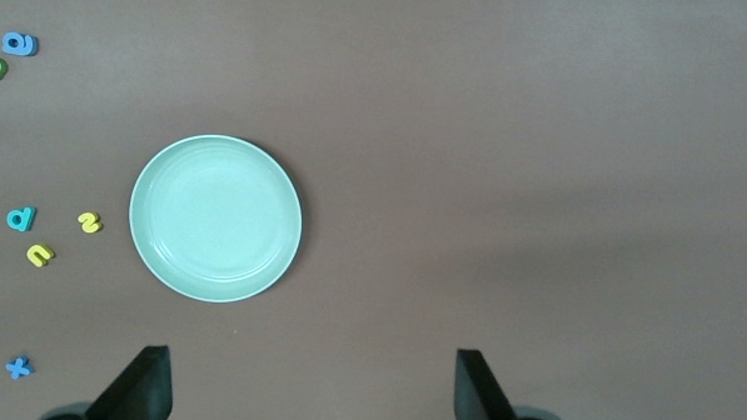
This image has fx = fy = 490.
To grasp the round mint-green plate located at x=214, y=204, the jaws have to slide left.
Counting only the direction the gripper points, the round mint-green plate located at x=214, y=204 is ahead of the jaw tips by 41.5 cm.
